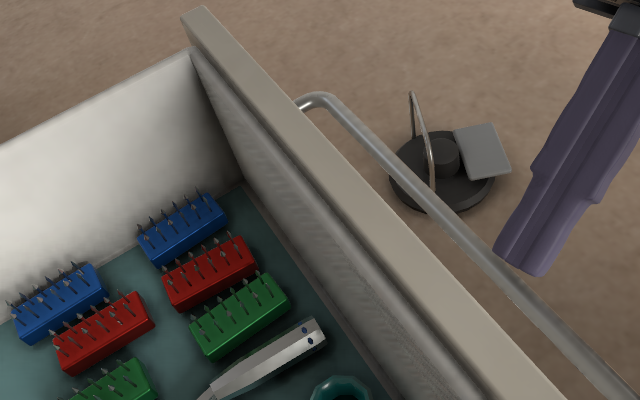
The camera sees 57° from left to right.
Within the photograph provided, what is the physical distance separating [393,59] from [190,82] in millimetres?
874

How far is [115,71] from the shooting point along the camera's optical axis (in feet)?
4.351

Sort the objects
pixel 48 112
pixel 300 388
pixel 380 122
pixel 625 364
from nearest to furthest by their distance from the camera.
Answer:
pixel 300 388
pixel 625 364
pixel 380 122
pixel 48 112

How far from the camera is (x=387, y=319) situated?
0.814 feet

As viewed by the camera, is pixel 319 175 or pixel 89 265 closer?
pixel 319 175

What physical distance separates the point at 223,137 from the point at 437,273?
0.738 ft

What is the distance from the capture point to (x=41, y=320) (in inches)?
15.13

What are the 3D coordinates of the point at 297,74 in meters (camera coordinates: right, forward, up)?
(-0.046, 1.207, 0.258)

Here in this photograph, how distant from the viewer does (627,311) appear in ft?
2.607

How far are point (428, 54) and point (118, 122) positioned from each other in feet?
3.006

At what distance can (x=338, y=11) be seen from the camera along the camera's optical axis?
131.0cm

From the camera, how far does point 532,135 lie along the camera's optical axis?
3.291 feet

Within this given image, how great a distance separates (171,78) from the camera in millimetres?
356

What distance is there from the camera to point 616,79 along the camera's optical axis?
22.4 centimetres

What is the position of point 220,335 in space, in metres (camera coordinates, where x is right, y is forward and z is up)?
(-0.060, 0.354, -0.082)

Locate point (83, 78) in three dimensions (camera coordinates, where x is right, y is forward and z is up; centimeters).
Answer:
(-53.6, 133.2, 27.6)

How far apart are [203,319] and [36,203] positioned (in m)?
0.125

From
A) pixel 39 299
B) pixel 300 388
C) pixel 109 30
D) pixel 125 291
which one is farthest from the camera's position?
pixel 109 30

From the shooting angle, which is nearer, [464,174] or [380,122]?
[464,174]

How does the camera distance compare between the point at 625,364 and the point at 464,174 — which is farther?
the point at 464,174

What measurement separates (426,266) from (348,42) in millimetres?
1072

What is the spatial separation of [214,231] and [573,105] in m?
0.262

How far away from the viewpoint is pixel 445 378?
0.694 ft
